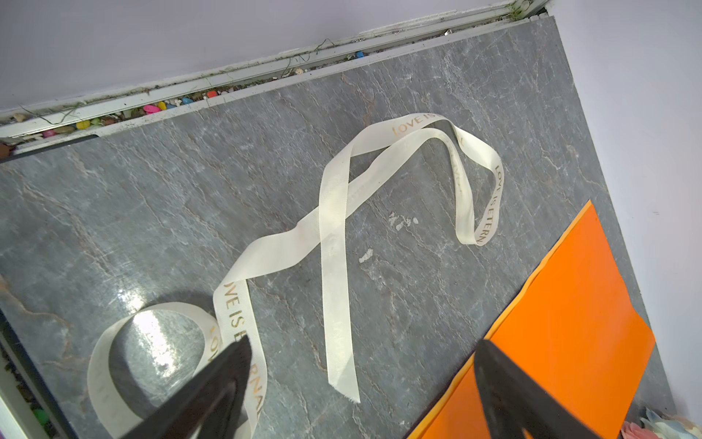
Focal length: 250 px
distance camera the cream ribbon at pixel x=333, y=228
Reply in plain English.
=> The cream ribbon at pixel x=333, y=228 sits about 230 millimetres away.
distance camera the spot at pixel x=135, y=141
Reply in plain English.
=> The spot at pixel x=135, y=141 sits about 178 millimetres away.
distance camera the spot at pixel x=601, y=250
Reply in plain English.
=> The spot at pixel x=601, y=250 sits about 418 millimetres away.
